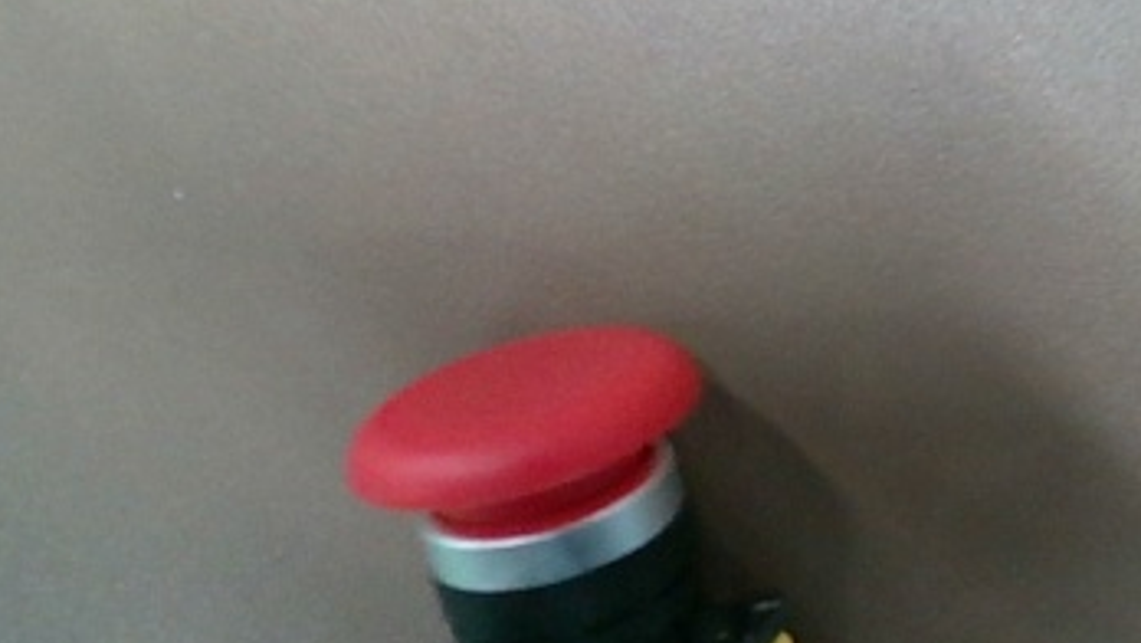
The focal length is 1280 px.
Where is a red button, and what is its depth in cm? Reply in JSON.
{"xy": [516, 441], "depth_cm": 12.8}
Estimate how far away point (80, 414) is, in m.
0.161
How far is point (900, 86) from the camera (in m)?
0.144
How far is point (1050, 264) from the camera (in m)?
0.147
